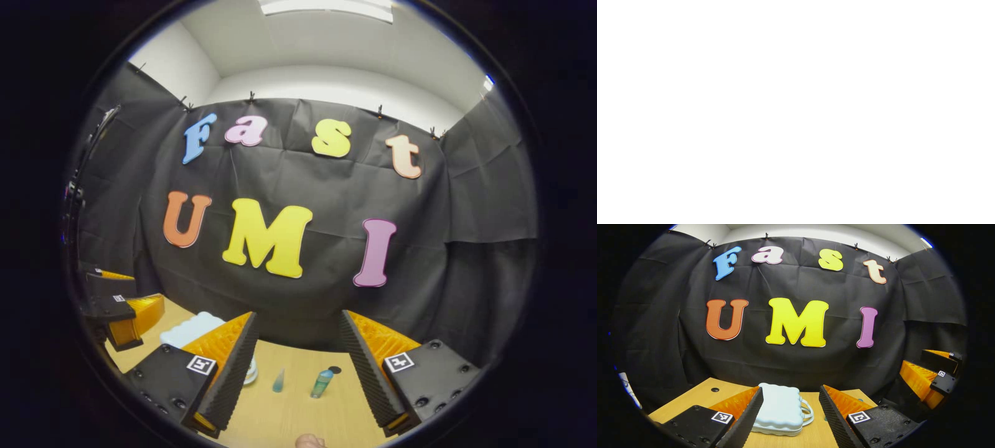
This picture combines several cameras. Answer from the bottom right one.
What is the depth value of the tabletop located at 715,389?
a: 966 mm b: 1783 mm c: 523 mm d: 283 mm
c
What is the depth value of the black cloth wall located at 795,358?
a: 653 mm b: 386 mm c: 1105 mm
a
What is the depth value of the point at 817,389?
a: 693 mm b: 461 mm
a
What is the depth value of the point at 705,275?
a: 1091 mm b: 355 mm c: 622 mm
c
